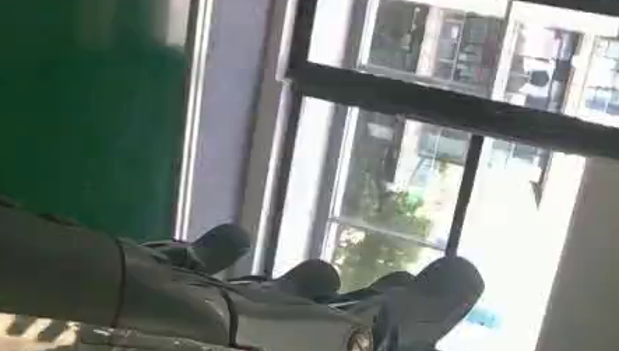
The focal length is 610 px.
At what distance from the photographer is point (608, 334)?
2.530 m

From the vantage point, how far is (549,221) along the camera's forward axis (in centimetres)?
267.2

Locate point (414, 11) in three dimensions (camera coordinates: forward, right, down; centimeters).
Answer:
(271.9, 48.3, -75.3)

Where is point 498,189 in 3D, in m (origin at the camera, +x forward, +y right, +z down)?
(2.732, 0.851, 0.059)

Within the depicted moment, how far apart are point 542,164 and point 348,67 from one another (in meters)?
0.980

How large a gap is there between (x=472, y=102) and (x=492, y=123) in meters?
0.127

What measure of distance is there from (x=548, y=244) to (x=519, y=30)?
0.951 metres

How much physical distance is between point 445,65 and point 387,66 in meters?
0.264

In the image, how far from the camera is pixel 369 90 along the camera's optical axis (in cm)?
282.1

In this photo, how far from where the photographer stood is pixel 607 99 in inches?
98.78

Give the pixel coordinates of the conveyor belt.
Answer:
(45,45)

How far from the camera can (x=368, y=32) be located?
279.6 centimetres

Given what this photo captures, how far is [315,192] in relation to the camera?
9.880 ft

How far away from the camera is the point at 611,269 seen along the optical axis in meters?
2.501

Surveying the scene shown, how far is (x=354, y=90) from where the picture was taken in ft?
9.309
